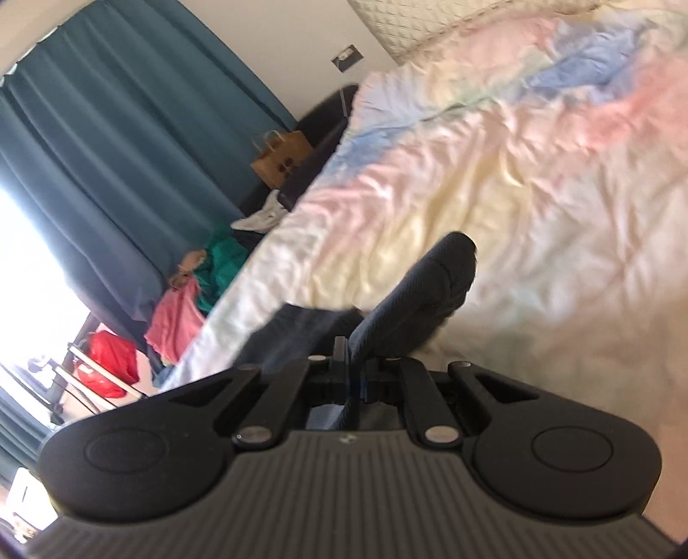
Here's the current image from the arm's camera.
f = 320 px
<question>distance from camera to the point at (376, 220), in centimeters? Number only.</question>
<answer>46.9</answer>
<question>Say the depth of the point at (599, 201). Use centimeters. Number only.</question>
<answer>22.0</answer>
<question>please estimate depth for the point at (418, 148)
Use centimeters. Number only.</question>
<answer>53.7</answer>
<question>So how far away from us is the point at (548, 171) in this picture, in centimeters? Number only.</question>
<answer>28.5</answer>
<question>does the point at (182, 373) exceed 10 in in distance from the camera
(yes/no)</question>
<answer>Yes</answer>
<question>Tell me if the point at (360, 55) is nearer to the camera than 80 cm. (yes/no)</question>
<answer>No</answer>
